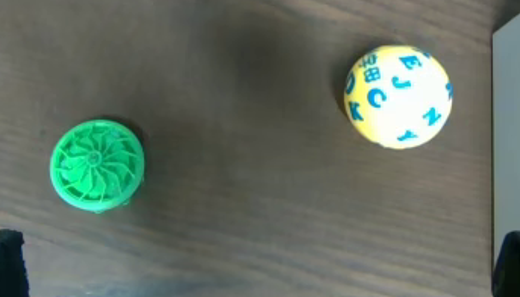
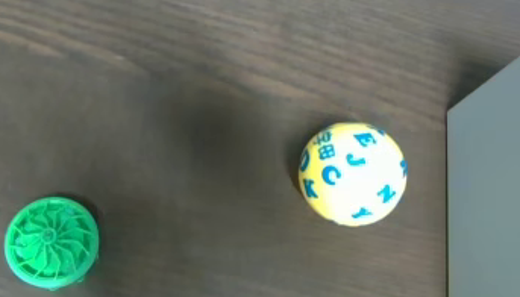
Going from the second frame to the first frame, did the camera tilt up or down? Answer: down
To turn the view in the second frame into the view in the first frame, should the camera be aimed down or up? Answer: down
